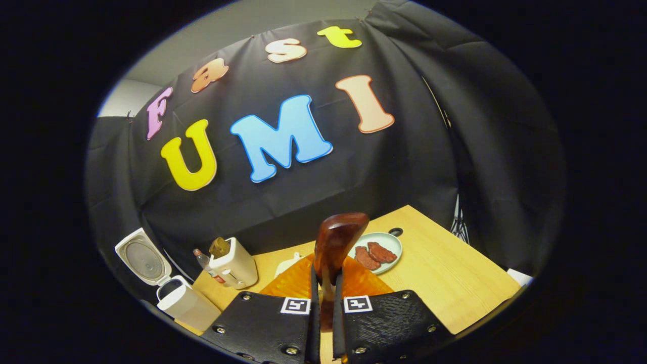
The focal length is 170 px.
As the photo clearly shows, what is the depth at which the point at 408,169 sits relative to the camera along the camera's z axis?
2.097 ft

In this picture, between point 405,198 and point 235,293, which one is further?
point 405,198

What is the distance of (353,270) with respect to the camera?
10.4 cm

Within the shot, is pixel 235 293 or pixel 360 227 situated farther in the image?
pixel 235 293

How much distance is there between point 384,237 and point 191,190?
866 mm

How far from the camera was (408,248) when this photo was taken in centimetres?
42.4

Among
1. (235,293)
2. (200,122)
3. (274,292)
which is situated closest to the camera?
(274,292)

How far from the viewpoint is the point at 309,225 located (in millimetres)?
676

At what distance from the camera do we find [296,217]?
0.67 meters

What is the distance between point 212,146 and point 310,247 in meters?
0.66

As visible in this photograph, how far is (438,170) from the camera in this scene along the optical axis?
0.62 meters

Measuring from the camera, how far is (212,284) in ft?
1.55

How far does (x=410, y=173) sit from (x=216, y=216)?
920 mm

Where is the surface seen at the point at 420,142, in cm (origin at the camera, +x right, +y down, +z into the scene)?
(41.8, -20.7, 60.2)

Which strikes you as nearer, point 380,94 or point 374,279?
point 374,279

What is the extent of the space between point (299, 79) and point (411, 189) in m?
0.73

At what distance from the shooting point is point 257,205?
2.123ft

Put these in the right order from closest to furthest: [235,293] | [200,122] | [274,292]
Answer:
[274,292] < [235,293] < [200,122]

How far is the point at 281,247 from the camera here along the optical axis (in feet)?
2.28

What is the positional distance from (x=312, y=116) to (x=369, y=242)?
573 mm

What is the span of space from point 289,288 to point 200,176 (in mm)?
748

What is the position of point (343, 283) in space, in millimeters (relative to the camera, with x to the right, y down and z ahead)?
(12, 73, 87)

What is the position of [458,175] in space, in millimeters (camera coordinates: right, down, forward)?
(644, -52, 590)
